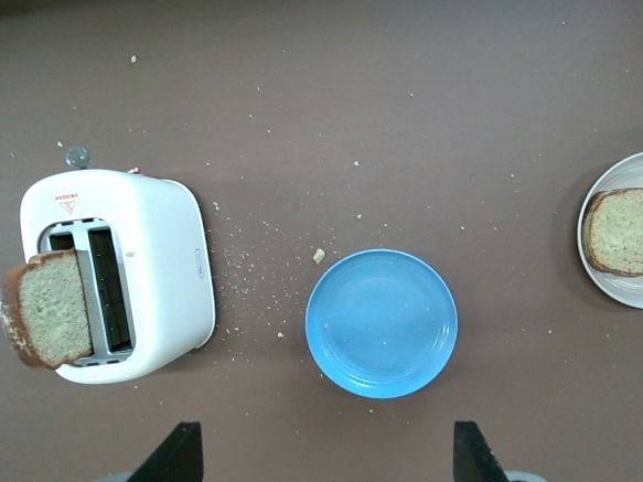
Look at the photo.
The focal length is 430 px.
Input: How far away from the fingertips is the bread seen at (42, 309)? (Unit: inches) Just the number.
Output: 13.8
Input: Work out how far left or right the toaster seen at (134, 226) is from the claw. (Unit: inches) Just the number. Positive means left.
Output: 8.4
Input: Compute the distance along the gripper's forward axis from the finger tips to the toaster. (Unit: inches) Just the number.
Output: 10.5
Input: For this frame, decide whether the end effector is aligned with the blue plate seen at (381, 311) to within 1 in. Write 1 for yes and 0 for no.
Output: 0
Input: For alignment with the toaster, how much vertical motion in the tool frame does the gripper need? (Unit: inches) Just the number. Use signs: + is up.
Output: 3.2
Input: Determine the axial distance between the fingertips and the blue plate. (Unit: inches) Just the number.
Output: 16.0
